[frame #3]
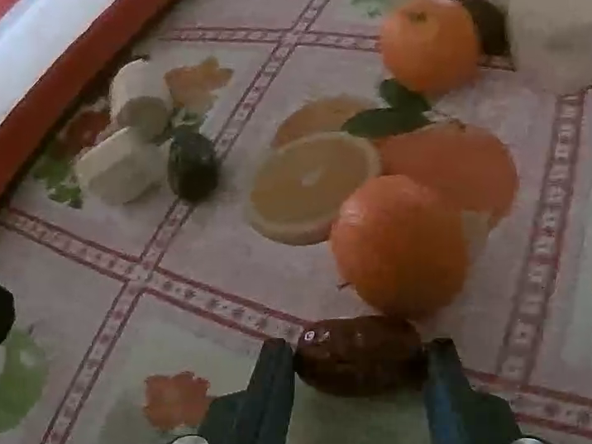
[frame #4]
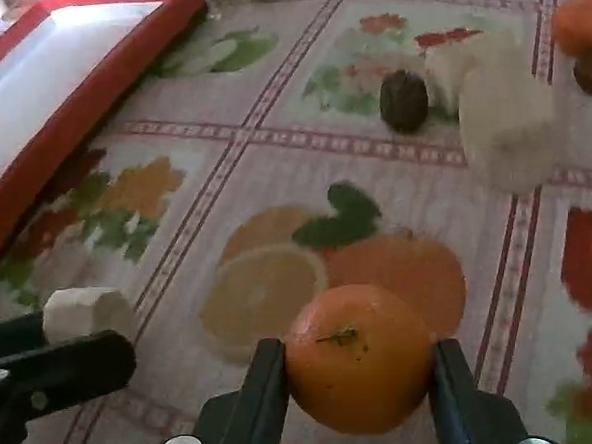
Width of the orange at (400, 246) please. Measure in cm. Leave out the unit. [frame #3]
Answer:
3.6
